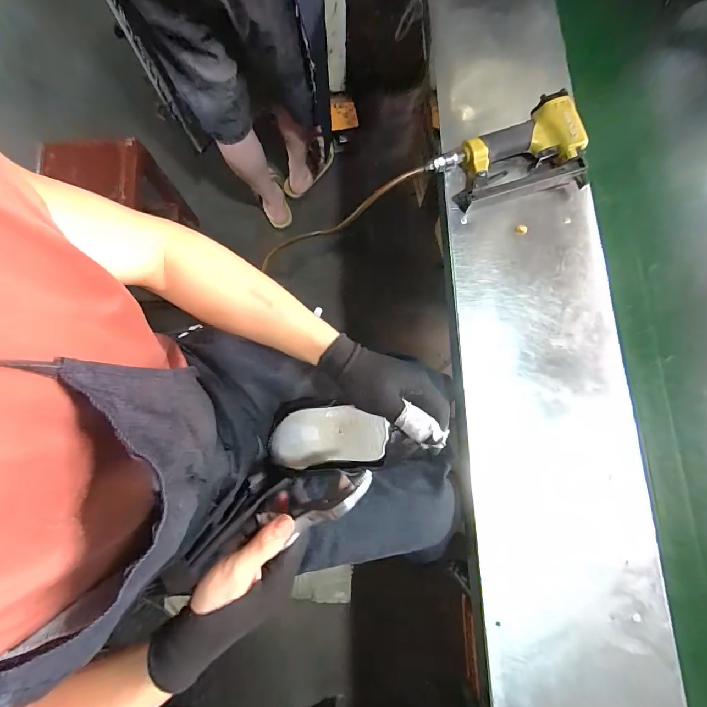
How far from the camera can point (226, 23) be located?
0.659m

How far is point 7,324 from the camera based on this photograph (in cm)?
20.8

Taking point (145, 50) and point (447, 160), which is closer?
point (447, 160)

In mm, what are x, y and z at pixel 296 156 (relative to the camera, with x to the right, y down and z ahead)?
(-186, -638, 1160)

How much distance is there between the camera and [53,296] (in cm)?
23.3

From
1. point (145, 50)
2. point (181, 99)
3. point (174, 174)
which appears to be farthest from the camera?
point (174, 174)

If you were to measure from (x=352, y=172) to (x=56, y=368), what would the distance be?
1.672 metres

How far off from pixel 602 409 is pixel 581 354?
0.077 m

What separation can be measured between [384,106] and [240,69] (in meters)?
0.847

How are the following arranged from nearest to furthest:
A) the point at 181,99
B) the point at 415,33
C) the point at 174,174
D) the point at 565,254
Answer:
the point at 565,254 < the point at 181,99 < the point at 415,33 < the point at 174,174

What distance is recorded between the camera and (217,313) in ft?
1.246

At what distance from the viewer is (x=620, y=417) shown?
47.7 centimetres

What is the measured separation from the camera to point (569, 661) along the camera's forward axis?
1.392 feet

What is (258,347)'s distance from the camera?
55.3 cm

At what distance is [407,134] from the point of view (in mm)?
1493

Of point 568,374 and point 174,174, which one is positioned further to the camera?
point 174,174

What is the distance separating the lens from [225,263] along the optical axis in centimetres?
37.0

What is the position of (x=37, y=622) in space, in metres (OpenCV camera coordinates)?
(-0.177, 0.151, 0.201)

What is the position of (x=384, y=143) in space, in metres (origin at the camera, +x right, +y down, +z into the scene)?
(0.131, -0.903, 1.543)

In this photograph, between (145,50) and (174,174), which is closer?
(145,50)

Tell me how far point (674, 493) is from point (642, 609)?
0.165 m

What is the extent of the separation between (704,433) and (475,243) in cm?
41.2

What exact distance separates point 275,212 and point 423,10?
0.749 m
